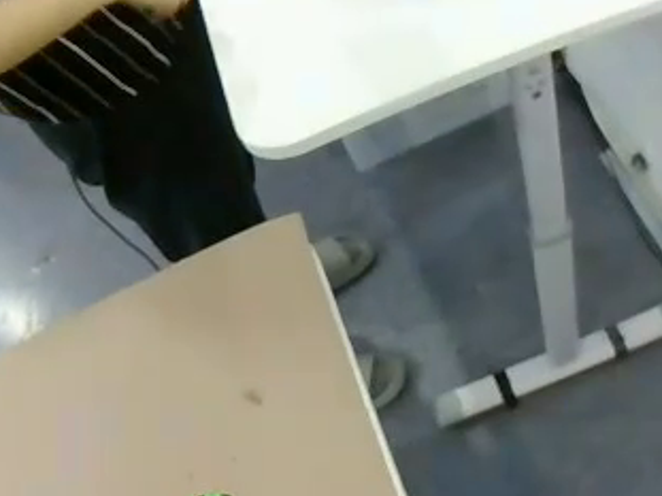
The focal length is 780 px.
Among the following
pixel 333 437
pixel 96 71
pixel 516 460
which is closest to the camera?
pixel 333 437

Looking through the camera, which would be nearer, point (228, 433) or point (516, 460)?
point (228, 433)

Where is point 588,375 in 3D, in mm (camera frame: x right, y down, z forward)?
(505, 246, 1453)

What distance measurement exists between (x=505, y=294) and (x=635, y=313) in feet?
0.925

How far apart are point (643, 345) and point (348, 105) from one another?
1.032 meters

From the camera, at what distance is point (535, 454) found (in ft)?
4.544

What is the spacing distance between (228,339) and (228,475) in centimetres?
12.0

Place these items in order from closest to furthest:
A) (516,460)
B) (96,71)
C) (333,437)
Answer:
(333,437) → (96,71) → (516,460)

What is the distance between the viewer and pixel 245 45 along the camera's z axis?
751 mm

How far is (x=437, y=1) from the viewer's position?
2.431ft

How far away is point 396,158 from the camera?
200.1cm

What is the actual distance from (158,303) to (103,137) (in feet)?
0.963

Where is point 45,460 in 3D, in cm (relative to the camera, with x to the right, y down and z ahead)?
(-23.8, 17.0, 59.6)

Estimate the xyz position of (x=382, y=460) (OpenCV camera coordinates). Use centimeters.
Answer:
(3.2, 13.8, 48.9)

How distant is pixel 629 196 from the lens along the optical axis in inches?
66.32

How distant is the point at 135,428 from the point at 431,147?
151.4 centimetres

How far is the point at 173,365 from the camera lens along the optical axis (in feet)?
2.005

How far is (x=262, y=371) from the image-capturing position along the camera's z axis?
57.3cm

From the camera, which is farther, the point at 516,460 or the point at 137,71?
the point at 516,460

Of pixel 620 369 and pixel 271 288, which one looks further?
pixel 620 369

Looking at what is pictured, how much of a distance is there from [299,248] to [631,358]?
3.390 ft

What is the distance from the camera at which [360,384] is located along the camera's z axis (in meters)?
0.536

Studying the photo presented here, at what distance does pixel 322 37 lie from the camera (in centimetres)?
73.8
